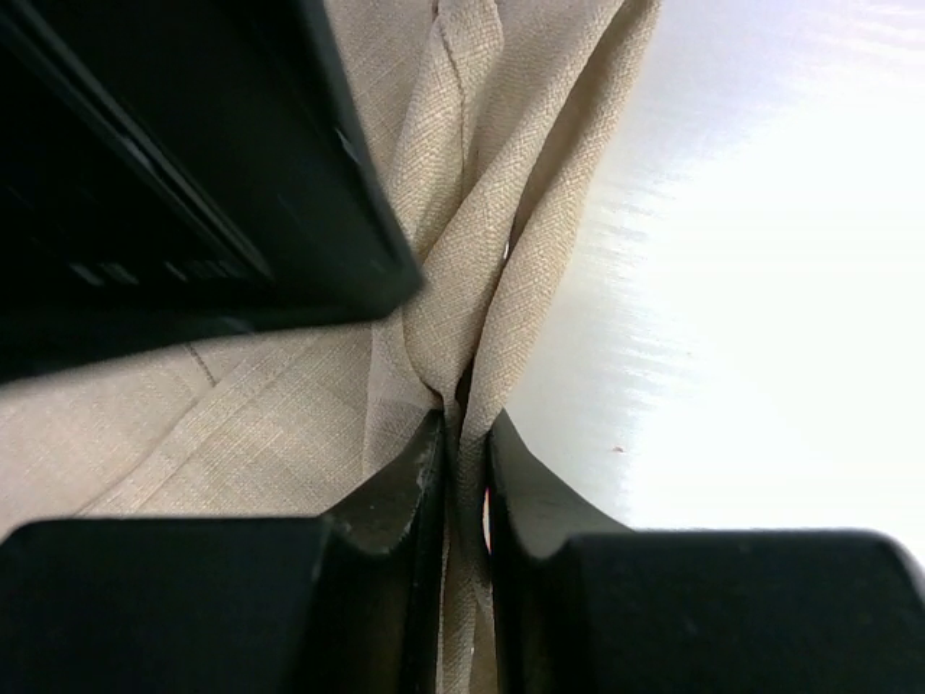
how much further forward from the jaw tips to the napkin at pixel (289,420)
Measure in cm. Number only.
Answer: 0.9
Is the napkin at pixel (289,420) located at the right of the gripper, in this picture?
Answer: No.
